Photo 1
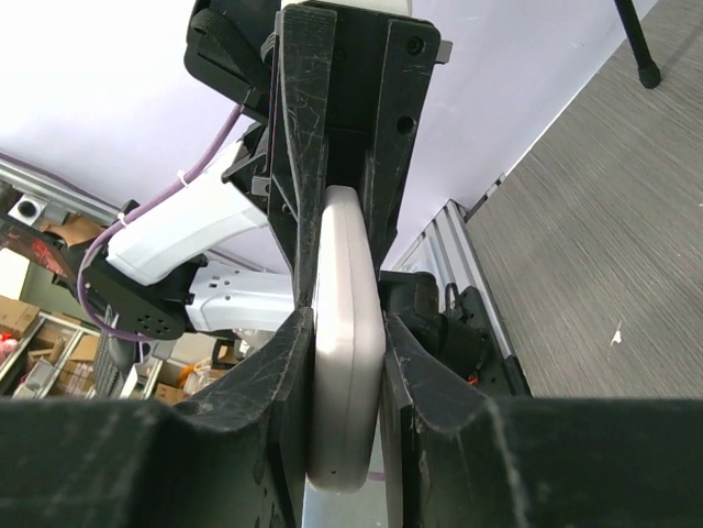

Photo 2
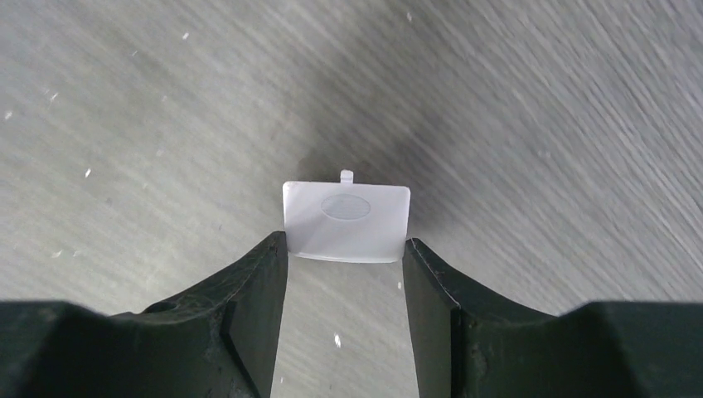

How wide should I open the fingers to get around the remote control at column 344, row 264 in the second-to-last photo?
1.6cm

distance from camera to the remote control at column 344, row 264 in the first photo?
13.8cm

